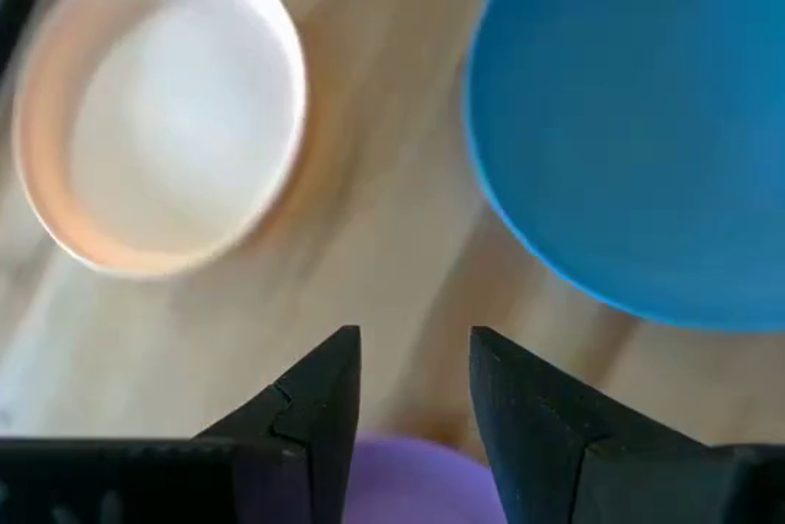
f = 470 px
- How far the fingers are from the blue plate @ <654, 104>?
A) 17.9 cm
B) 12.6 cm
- A)
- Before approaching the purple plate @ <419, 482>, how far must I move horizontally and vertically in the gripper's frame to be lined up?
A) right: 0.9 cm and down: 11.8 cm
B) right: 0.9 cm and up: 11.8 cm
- A)
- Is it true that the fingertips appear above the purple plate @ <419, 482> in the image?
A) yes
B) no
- A)
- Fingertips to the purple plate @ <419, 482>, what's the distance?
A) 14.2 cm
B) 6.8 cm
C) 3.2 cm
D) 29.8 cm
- A)
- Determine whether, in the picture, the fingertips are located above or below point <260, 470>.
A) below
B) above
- B)
